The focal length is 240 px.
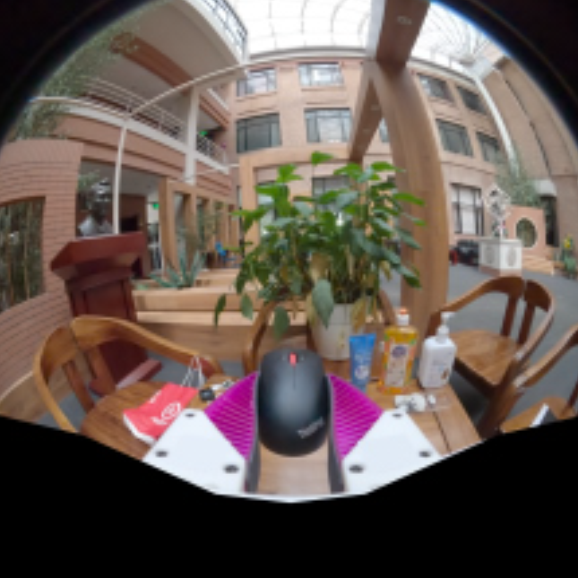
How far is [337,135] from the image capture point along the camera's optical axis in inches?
233.64

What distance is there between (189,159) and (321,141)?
3.943 m

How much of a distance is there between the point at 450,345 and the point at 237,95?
378.78 inches

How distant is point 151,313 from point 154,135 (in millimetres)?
4679

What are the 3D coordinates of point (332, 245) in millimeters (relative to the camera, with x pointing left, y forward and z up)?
(-189, 1016, 190)

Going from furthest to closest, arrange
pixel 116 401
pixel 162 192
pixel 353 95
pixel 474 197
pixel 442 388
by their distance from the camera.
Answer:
pixel 474 197
pixel 353 95
pixel 162 192
pixel 116 401
pixel 442 388

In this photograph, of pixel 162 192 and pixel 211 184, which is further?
pixel 211 184

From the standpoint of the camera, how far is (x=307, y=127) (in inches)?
240.81

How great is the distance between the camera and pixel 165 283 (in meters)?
3.006

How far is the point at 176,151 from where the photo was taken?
16.317ft

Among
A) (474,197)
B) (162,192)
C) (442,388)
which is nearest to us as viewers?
(442,388)

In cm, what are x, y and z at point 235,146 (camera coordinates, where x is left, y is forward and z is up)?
(187.7, 694.5, 495.2)

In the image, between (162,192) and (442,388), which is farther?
(162,192)

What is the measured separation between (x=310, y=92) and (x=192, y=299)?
7.439m

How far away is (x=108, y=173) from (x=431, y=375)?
20.913ft

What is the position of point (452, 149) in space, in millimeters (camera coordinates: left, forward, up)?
(-5644, 5413, 4836)

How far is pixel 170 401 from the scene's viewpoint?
692mm

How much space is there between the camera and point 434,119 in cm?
520.5

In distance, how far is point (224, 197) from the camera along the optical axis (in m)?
7.242

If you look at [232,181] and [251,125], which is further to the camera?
[232,181]

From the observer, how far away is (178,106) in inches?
192.19

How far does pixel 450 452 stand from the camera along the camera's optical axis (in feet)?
0.900

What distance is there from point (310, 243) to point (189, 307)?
1.819 metres
